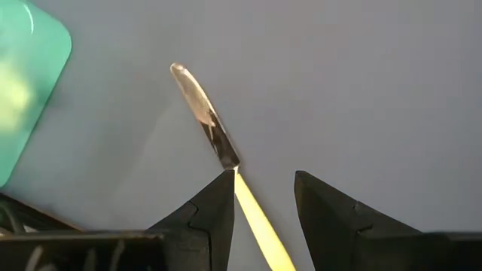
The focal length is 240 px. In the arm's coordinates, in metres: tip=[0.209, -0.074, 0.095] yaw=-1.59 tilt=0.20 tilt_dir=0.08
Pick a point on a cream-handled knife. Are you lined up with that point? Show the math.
Cream-handled knife: pixel (273, 251)
Where the gripper would land: (257, 140)
Error right in the picture ≈ 0.016 m
Error up in the picture ≈ -0.108 m
Picture right, in the arm's axes = (cos(yaw), sin(yaw)) = (cos(-1.59), sin(-1.59)) = (-0.019, -1.000)
Picture up, in the arm's axes = (-sin(yaw), cos(yaw)) = (1.000, -0.019)
Move = error right · picture right + error up · picture up = 0.016 · (-0.019, -1.000) + (-0.108) · (1.000, -0.019) = (-0.108, -0.014) m
Target = tip + move = (0.209, -0.074) + (-0.108, -0.014) = (0.101, -0.088) m
Length of the move = √((-0.108)² + (-0.014)²) = 0.109 m
Lined up (within 0.02 m)? 0.109 ≥ 0.02, so no
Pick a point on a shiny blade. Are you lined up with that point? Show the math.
Shiny blade: pixel (193, 92)
Where the gripper would land: (257, 140)
Error right in the picture ≈ -0.057 m
Error up in the picture ≈ 0.042 m
Picture right, in the arm's axes = (cos(yaw), sin(yaw)) = (cos(-1.59), sin(-1.59)) = (-0.019, -1.000)
Picture up, in the arm's axes = (-sin(yaw), cos(yaw)) = (1.000, -0.019)
Move = error right · picture right + error up · picture up = -0.057 · (-0.019, -1.000) + 0.042 · (1.000, -0.019) = (0.043, 0.056) m
Target = tip + move = (0.209, -0.074) + (0.043, 0.056) = (0.252, -0.018) m
Length of the move = √(0.043² + 0.056²) = 0.071 m
Lined up (within 0.02 m)? 0.071 ≥ 0.02, so no
